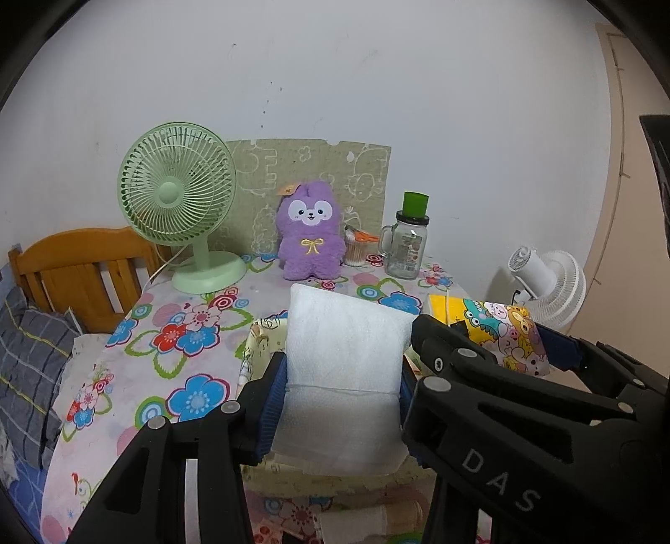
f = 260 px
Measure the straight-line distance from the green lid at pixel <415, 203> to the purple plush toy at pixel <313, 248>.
Roughly 22.5cm in a straight line.
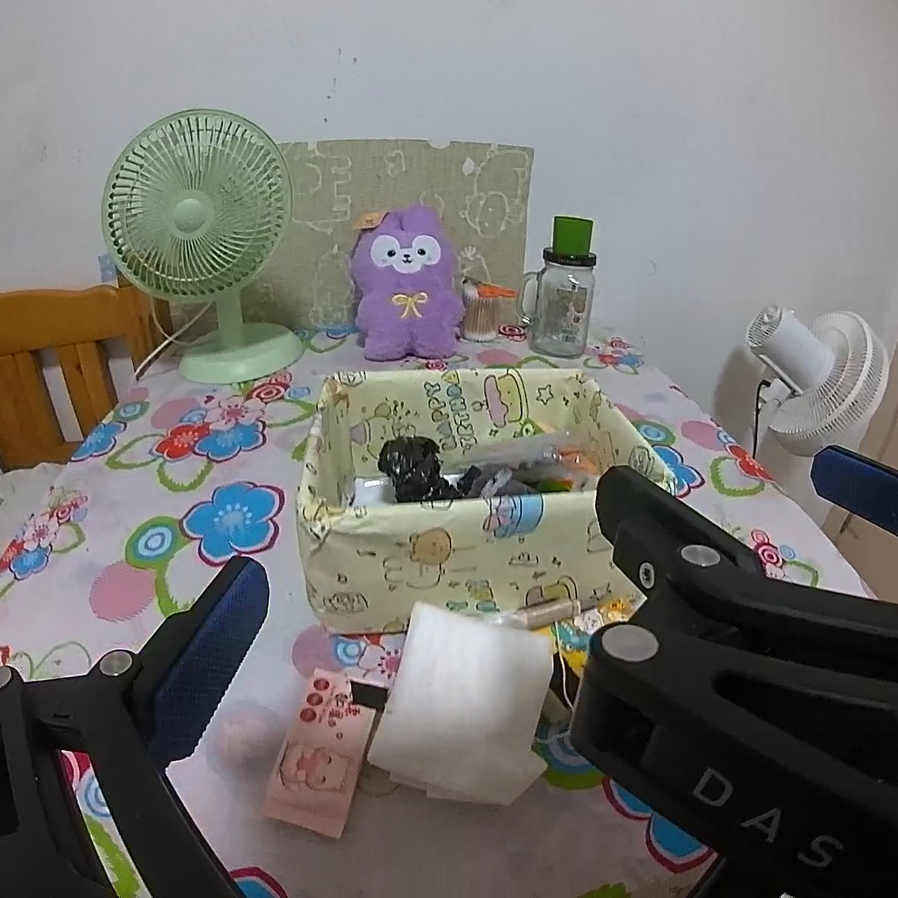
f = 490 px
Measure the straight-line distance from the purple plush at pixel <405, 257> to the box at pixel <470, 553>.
Roughly 46.5cm in a straight line.
